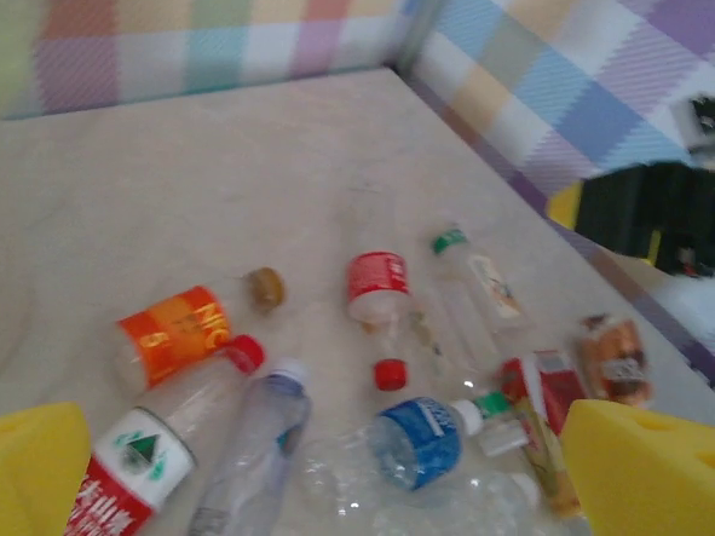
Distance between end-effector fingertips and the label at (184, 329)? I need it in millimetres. 290 mm.
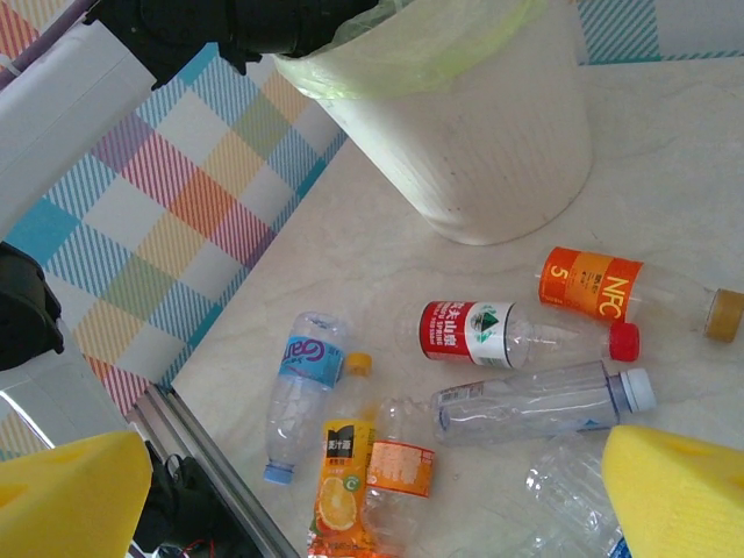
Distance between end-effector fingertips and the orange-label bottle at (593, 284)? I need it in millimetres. 358 mm.
